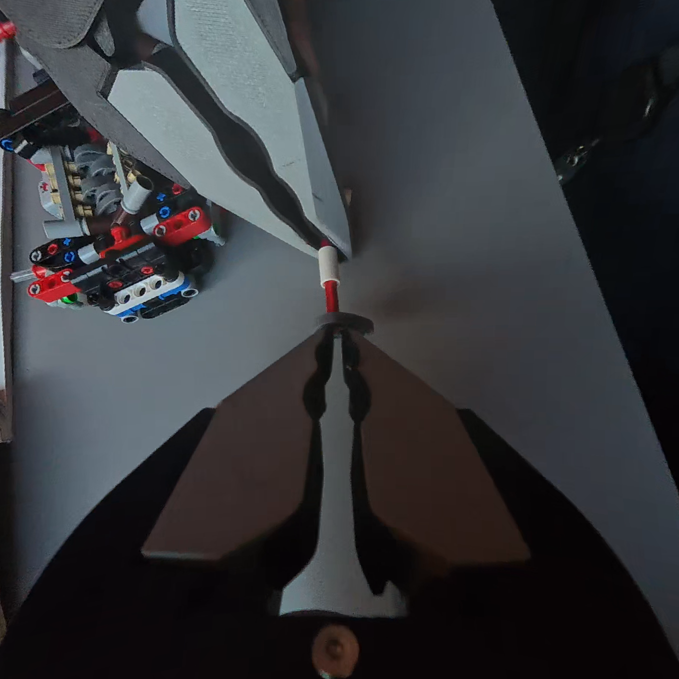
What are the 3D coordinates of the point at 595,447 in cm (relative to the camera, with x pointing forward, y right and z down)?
(14.3, 9.3, 4.0)

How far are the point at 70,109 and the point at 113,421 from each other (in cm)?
13.5

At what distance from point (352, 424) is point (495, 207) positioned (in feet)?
0.361

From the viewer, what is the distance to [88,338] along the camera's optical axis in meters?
0.202

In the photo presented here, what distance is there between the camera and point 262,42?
0.130m

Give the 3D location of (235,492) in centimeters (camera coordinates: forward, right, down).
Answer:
(7.3, -1.9, 2.9)

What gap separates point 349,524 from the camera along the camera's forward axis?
153mm

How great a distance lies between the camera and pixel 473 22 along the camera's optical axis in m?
0.202

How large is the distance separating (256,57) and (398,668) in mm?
157

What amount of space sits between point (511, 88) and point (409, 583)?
205mm

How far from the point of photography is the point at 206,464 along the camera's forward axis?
7.9 cm

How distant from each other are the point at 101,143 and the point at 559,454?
0.767ft

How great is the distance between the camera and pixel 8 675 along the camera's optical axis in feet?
0.156

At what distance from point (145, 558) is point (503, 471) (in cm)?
6.6

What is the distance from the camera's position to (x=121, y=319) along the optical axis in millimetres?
201

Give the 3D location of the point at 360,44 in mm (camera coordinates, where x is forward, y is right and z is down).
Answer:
(213, 11, -144)

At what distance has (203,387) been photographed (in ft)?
0.598

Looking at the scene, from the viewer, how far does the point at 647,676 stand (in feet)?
0.156
